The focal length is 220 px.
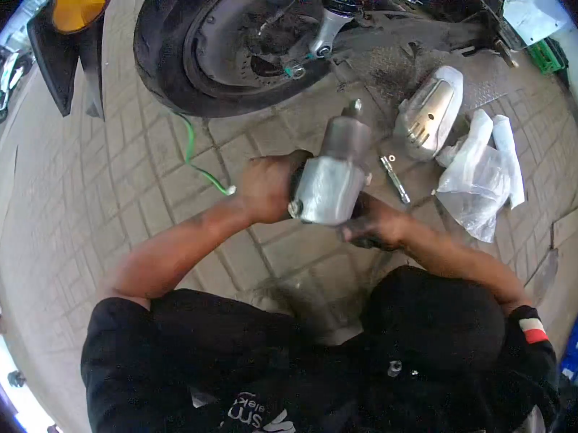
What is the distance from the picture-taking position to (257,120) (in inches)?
24.41

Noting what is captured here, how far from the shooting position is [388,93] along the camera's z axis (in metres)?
0.572

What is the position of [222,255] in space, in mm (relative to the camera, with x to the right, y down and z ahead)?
(-188, 111, 609)

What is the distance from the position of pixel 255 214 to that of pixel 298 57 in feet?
0.860

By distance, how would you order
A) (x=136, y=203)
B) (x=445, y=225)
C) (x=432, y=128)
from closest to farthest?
(x=432, y=128)
(x=445, y=225)
(x=136, y=203)

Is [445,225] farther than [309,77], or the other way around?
[445,225]

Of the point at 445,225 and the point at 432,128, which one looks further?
the point at 445,225

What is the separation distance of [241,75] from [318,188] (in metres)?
0.259

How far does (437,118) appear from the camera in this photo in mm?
491

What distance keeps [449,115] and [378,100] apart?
24.0 cm

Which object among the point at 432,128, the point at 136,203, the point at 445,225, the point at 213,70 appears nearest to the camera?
the point at 213,70

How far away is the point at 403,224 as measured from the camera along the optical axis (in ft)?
0.907

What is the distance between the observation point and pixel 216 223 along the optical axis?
0.886ft

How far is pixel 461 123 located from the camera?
1.822 ft

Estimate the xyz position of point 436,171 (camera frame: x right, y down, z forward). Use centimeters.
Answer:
(46.2, -14.1, 57.5)

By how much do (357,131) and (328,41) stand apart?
148mm

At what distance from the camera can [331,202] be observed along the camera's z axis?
25.5cm

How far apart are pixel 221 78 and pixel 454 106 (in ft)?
2.300

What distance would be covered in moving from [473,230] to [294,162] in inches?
24.99

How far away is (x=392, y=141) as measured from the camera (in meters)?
0.591

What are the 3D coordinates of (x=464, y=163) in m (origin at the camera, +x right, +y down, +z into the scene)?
(0.504, -0.152, 0.477)

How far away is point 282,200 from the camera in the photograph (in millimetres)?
291

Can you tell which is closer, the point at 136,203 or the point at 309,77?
the point at 309,77
